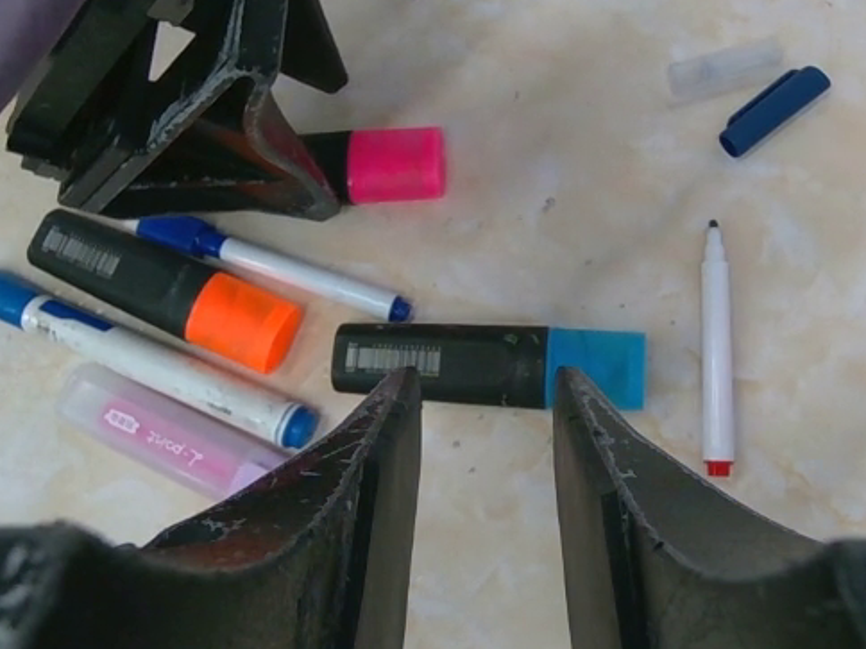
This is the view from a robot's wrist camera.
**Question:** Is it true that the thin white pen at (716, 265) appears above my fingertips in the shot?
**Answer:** yes

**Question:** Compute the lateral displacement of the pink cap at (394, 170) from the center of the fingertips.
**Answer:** left by 36 millimeters

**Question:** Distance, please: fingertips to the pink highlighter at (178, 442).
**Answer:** about 157 millimeters

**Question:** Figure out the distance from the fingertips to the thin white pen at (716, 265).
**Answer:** about 140 millimeters

